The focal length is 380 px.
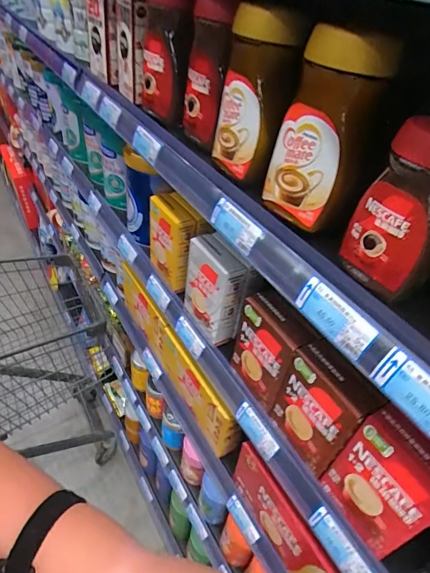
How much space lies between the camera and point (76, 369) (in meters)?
1.34

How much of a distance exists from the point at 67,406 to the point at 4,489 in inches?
51.15

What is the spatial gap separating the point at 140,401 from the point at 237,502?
0.49 m

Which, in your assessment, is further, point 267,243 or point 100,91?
point 100,91

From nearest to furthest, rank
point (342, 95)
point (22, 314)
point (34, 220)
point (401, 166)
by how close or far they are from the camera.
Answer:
point (401, 166)
point (342, 95)
point (22, 314)
point (34, 220)

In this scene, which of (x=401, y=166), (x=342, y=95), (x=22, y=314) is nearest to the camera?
(x=401, y=166)

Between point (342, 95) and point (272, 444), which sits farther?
point (272, 444)

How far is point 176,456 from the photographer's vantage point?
40.91 inches

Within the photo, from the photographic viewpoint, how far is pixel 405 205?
11.70 inches

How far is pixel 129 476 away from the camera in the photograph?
137.4 cm

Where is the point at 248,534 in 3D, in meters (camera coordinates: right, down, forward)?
(0.060, 0.453, 0.703)

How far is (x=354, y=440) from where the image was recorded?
1.358 feet

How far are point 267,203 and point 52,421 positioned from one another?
1.46 m

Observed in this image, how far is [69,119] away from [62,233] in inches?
30.44

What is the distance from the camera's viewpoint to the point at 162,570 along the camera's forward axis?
1.029 ft

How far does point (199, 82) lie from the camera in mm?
510

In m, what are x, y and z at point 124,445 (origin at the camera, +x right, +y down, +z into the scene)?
(-0.324, 0.571, 1.378)

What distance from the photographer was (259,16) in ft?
1.29

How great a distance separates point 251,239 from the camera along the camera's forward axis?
43.1 centimetres

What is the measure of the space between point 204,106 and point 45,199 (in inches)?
62.76

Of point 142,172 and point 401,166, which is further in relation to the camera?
point 142,172

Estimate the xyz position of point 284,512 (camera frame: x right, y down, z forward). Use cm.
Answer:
(10.6, 34.4, 58.4)

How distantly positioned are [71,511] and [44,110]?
128.0cm
